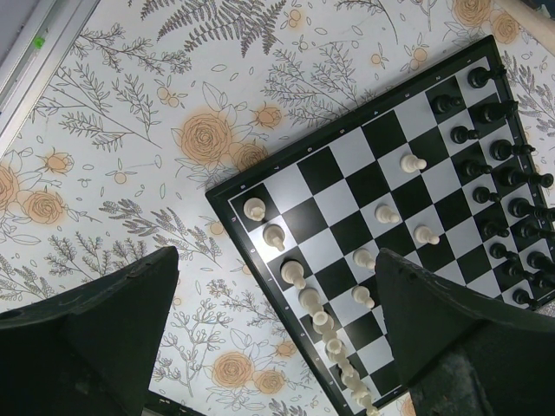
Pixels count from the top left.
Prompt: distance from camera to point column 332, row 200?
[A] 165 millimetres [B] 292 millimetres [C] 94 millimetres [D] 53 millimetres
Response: B

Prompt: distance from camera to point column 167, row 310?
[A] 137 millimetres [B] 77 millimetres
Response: A

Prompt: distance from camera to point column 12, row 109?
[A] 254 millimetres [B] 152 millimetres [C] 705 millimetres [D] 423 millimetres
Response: A

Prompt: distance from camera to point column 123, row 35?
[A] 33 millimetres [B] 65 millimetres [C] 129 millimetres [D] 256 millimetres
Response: D

